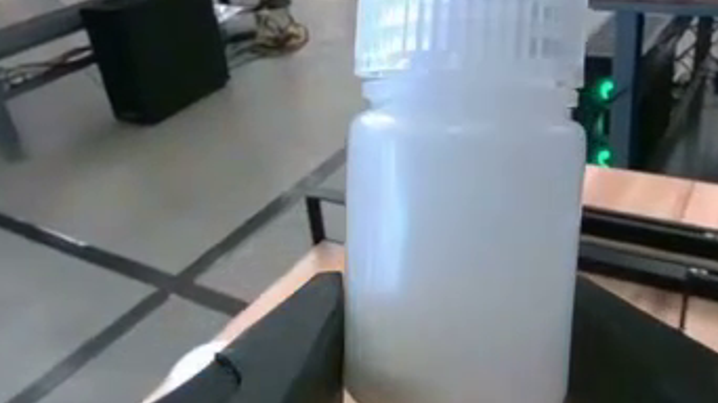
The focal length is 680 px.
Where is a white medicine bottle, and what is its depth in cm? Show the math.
Position in the image: (462, 196)
Endpoints: (347, 184), (580, 193)
Size in the image = sqrt((580 - 347)^2 + (193 - 184)^2) = 233 px
Physical size ≈ 3.2 cm
Depth = focal length * physical size / size in the image = 680 * 3.2 / 233 = 9.3 cm
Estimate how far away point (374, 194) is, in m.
0.093
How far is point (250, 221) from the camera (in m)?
2.375
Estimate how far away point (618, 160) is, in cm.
168.3
